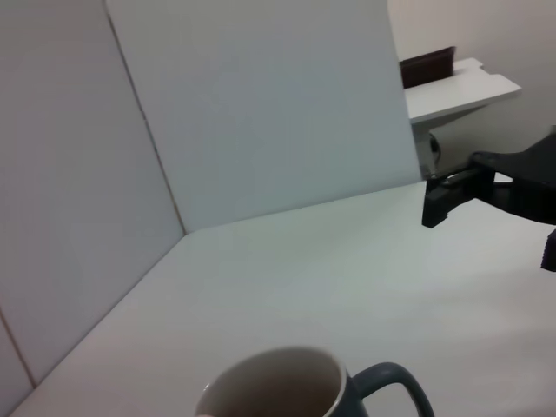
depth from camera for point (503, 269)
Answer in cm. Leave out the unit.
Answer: 47.4
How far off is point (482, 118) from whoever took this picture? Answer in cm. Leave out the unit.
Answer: 215.3
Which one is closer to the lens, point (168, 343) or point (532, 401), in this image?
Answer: point (532, 401)
